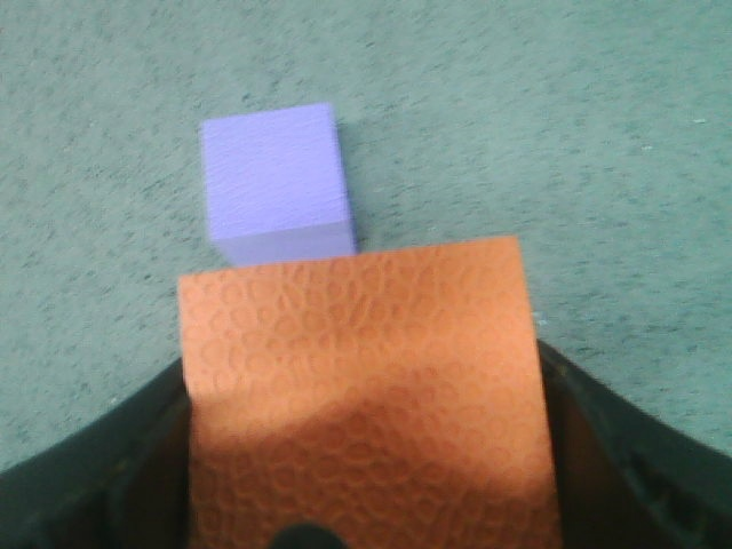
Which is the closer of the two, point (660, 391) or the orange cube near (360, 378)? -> the orange cube near (360, 378)
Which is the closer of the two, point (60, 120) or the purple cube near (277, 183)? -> the purple cube near (277, 183)
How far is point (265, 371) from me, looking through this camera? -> 9.4 cm
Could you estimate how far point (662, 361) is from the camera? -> 27.0 cm
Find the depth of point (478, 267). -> 9.9 cm
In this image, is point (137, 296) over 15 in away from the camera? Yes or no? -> no
